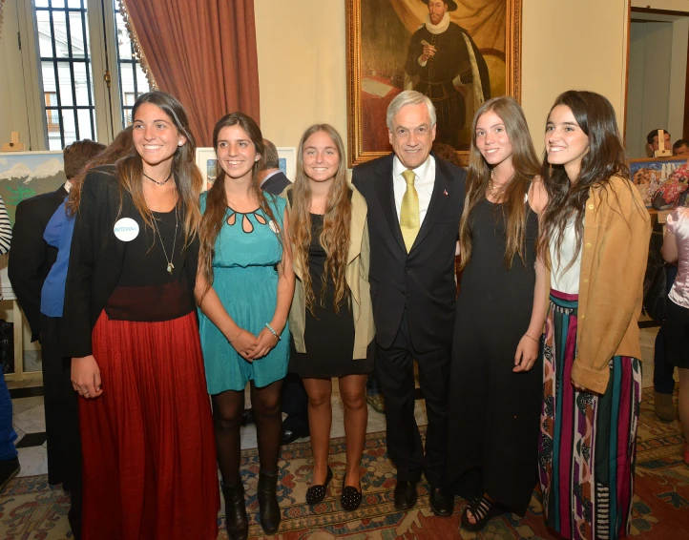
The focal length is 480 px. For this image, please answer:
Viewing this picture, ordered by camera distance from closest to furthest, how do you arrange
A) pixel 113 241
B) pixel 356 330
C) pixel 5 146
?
pixel 113 241 < pixel 356 330 < pixel 5 146

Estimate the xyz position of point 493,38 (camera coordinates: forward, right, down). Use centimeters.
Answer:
(494, 154, -239)

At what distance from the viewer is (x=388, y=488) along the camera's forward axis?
2.62m

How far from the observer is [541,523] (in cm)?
233

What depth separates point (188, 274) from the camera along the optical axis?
1988 millimetres

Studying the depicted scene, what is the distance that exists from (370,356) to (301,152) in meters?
1.03

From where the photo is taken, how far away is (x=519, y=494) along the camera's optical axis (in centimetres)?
220

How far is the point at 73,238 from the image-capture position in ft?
5.82

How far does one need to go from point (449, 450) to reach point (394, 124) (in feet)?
5.22

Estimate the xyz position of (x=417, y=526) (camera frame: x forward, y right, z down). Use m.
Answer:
(2.32, 0.36, 1.25)

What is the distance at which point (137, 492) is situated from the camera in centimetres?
193

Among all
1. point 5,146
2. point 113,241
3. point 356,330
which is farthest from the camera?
point 5,146

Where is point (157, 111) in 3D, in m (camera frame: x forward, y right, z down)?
(1.86, -0.73, -0.62)

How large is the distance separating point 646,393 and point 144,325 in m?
3.76

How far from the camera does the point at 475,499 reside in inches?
92.6

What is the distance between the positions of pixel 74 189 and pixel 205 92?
7.55 ft

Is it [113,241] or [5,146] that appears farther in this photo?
[5,146]

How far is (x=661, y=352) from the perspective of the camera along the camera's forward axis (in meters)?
3.37

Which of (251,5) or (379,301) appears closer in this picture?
(379,301)

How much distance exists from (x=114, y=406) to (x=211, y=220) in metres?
0.84

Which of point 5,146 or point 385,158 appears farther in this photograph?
point 5,146

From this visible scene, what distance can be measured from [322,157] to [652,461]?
2.63 m

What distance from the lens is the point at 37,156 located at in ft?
13.1
